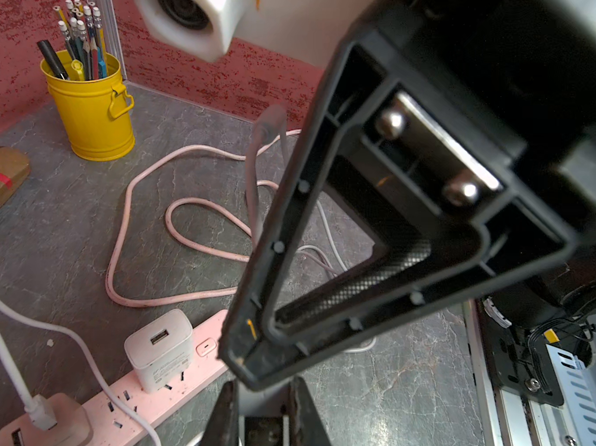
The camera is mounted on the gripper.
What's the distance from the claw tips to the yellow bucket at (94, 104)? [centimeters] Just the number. 41.9
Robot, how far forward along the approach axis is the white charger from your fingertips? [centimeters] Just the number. 9.3
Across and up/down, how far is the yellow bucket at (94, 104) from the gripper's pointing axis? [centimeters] left 22.0 and up 4.6
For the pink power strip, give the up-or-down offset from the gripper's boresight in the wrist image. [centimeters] down 14.9
